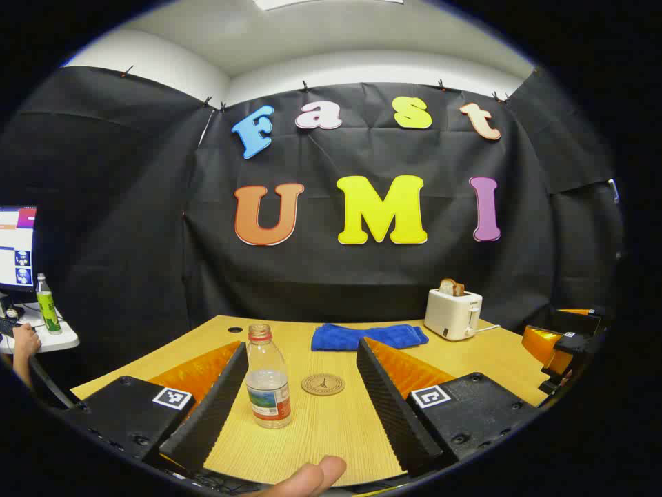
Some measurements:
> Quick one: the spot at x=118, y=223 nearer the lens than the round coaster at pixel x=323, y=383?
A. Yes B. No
B
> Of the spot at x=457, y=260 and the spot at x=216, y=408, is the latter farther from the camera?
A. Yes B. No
B
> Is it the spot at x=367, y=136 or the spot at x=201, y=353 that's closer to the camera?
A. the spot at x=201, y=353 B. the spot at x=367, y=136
A
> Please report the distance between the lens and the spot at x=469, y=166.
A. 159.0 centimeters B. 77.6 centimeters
B
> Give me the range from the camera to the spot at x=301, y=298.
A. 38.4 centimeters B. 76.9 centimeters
B
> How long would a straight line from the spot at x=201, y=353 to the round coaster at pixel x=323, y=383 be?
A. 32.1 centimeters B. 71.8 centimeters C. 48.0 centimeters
A
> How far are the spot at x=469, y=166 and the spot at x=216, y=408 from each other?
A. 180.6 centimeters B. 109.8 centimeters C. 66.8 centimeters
B
